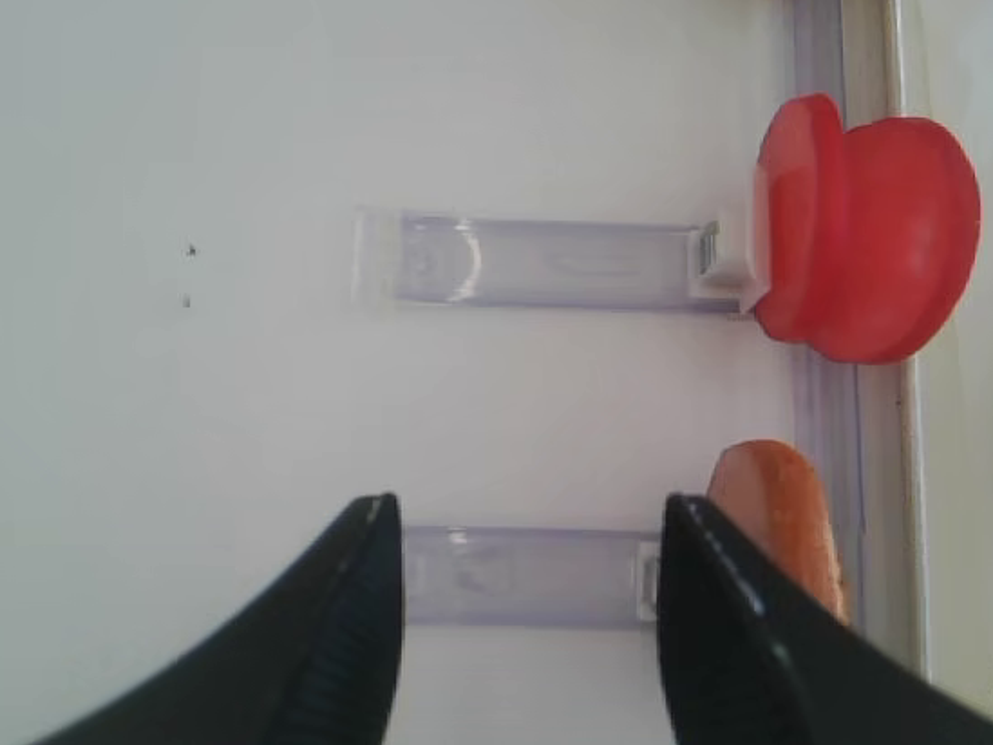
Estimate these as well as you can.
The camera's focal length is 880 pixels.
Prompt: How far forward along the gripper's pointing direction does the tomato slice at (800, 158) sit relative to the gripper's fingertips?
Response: 0.169 m

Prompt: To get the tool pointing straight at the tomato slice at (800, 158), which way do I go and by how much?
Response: 0.085 m to the right, then 0.018 m up

